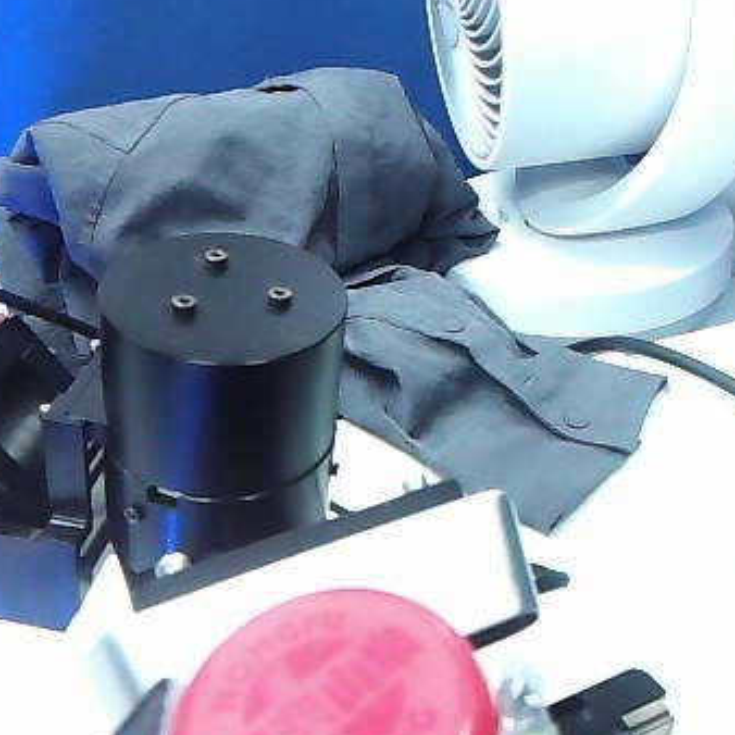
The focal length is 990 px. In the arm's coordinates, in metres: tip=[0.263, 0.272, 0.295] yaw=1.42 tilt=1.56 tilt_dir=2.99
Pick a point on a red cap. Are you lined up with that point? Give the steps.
Red cap: pixel (340, 716)
Where the gripper would land if lowered straight down: (339, 694)
Offset right in the picture ≈ 0.000 m
Offset up in the picture ≈ -0.003 m
Picture right, in the arm's axes = (cos(yaw), sin(yaw)) = (cos(1.42), sin(1.42)) = (0.150, 0.989)
Picture up, in the arm's axes = (-sin(yaw), cos(yaw)) = (-0.989, 0.150)
Move = offset right * picture right + offset up * picture up = 0.000 * (0.150, 0.989) + (-0.003) * (-0.989, 0.150) = (0.003, 0.000) m
Goal = tip + move = (0.263, 0.272) + (0.003, 0.000) = (0.266, 0.272) m
Distance to move = sqrt(0.003^2 + 0.000^2) = 0.003 m
Lined up (within 0.02 m)? 0.003 < 0.02, so yes
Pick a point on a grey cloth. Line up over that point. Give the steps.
Grey cloth: pixel (320, 162)
Where the gripper would land if lowered straight down: (339, 694)
Offset right in the picture ≈ -0.066 m
Offset up in the picture ≈ 0.409 m
Picture right, in the arm's axes = (cos(yaw), sin(yaw)) = (cos(1.42), sin(1.42)) = (0.150, 0.989)
Picture up, in the arm's axes = (-sin(yaw), cos(yaw)) = (-0.989, 0.150)
Move = offset right * picture right + offset up * picture up = -0.066 * (0.150, 0.989) + 0.409 * (-0.989, 0.150) = (-0.414, -0.004) m
Goal = tip + move = (0.263, 0.272) + (-0.414, -0.004) = (-0.151, 0.268) m
Distance to move = sqrt((-0.414)^2 + (-0.004)^2) = 0.414 m
Lined up already (within 0.02 m)? 0.414 >= 0.02, so no
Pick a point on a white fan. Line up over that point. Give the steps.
White fan: pixel (609, 18)
Where the gripper would land if lowered straight down: (339, 694)
Offset right in the picture ≈ 0.082 m
Offset up in the picture ≈ 0.429 m
Picture right, in the arm's axes = (cos(yaw), sin(yaw)) = (cos(1.42), sin(1.42)) = (0.150, 0.989)
Picture up, in the arm's axes = (-sin(yaw), cos(yaw)) = (-0.989, 0.150)
Move = offset right * picture right + offset up * picture up = 0.082 * (0.150, 0.989) + 0.429 * (-0.989, 0.150) = (-0.412, 0.145) m
Goal = tip + move = (0.263, 0.272) + (-0.412, 0.145) = (-0.149, 0.417) m
Distance to move = sqrt((-0.412)^2 + 0.145^2) = 0.437 m
Lined up already (within 0.02 m)? 0.437 >= 0.02, so no
